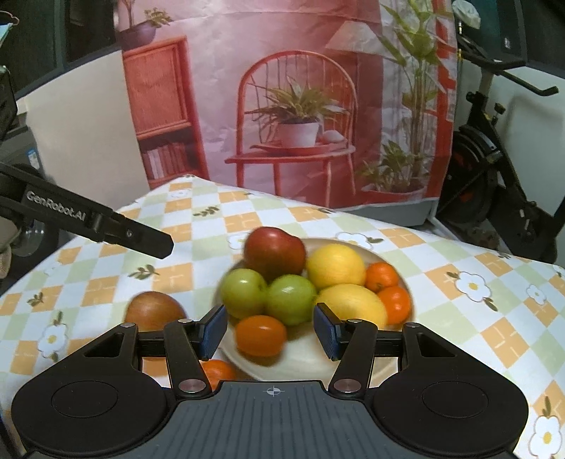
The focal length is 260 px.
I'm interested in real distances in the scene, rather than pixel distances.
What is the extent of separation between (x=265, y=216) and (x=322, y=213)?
9.7 cm

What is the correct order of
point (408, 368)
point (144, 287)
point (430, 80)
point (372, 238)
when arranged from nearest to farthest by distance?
point (408, 368) < point (144, 287) < point (372, 238) < point (430, 80)

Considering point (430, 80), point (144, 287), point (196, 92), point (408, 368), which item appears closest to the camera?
point (408, 368)

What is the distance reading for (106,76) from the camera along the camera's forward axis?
78.7cm

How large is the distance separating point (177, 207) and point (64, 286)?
10.45 inches

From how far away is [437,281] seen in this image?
10.97 inches

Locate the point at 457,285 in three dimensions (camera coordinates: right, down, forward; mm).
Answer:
(235, 48, 267)

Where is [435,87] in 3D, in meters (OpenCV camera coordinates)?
(0.668, -0.647, 0.764)

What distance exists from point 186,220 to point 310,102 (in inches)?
23.87

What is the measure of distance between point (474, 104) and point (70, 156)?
6.152 ft

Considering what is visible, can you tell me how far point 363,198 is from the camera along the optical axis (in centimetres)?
101.8

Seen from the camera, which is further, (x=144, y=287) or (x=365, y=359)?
(x=144, y=287)

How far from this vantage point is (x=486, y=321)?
0.214 metres

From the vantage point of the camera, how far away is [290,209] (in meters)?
0.453

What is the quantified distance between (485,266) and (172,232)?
19.42 inches

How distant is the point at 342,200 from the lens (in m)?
1.006

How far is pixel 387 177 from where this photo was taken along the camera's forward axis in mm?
980

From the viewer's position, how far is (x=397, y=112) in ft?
2.699

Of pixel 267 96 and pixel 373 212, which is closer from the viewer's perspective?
pixel 267 96

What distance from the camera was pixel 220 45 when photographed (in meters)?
0.610

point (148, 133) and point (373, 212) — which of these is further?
point (373, 212)

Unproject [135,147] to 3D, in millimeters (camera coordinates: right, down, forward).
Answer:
(-603, -445, 1007)

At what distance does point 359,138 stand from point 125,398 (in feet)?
3.277
